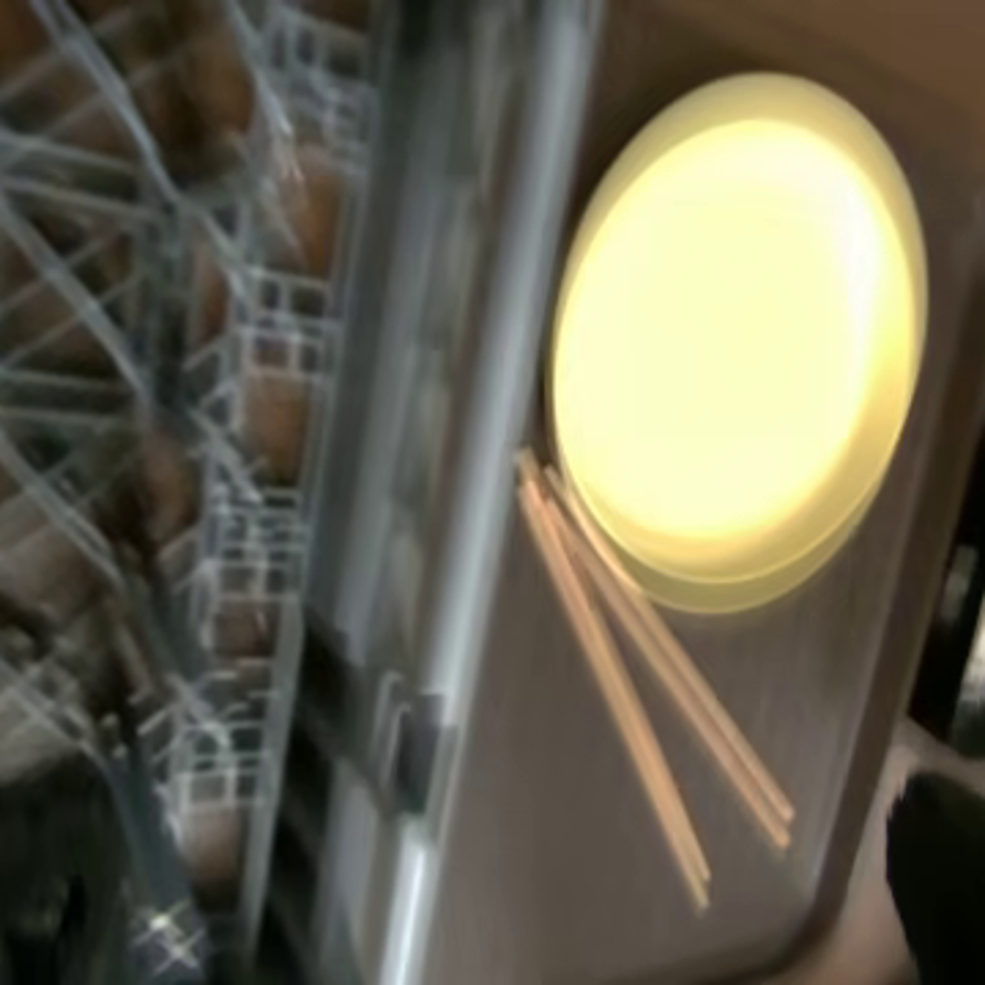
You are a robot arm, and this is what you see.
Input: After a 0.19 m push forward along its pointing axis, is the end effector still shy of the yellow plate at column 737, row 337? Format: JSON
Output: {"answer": true}
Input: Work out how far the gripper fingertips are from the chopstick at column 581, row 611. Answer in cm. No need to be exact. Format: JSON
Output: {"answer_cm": 25}
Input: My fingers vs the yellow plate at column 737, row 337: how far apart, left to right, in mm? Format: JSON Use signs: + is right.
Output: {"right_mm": 91}
